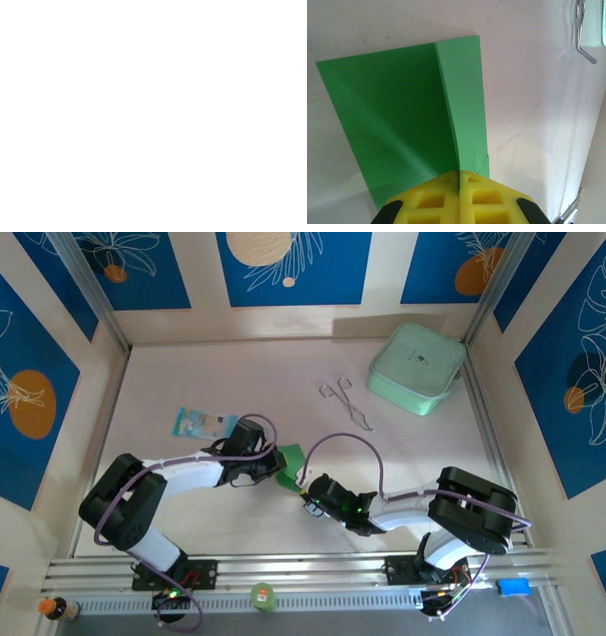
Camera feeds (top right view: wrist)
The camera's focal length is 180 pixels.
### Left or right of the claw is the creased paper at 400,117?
Left

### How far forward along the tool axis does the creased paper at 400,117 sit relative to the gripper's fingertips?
2.1 centimeters

